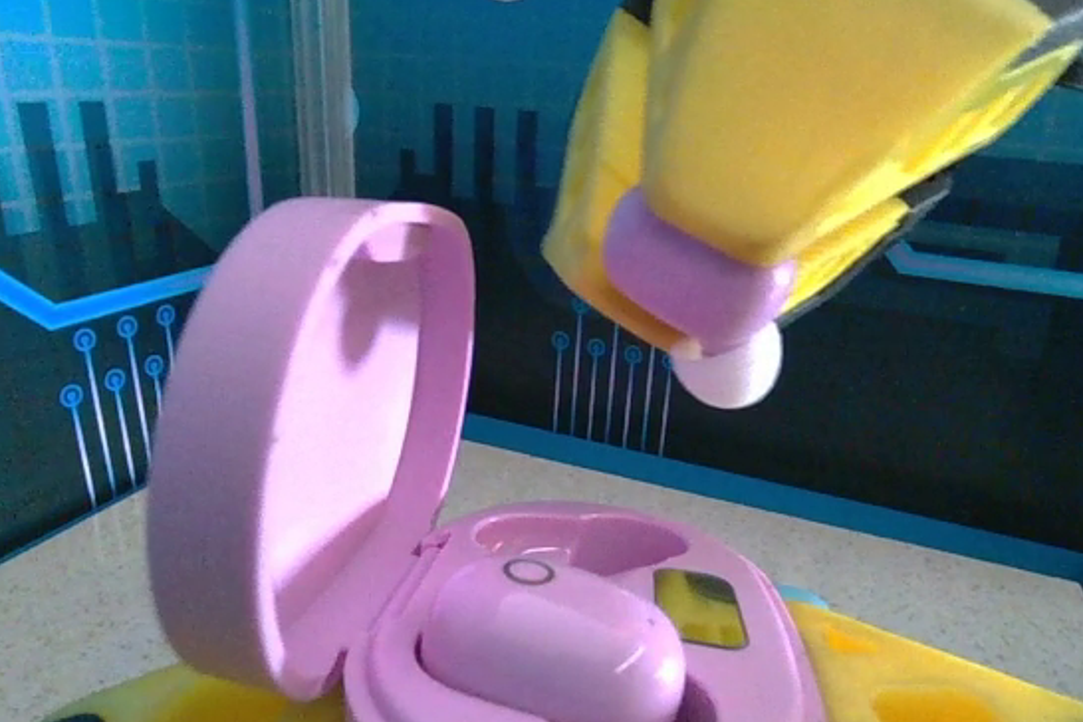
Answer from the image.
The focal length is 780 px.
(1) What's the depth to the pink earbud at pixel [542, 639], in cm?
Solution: 5.8
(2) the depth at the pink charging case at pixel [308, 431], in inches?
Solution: 2.9
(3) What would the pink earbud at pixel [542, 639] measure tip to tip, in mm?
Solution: 20
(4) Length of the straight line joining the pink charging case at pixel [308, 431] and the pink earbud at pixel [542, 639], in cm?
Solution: 3.1
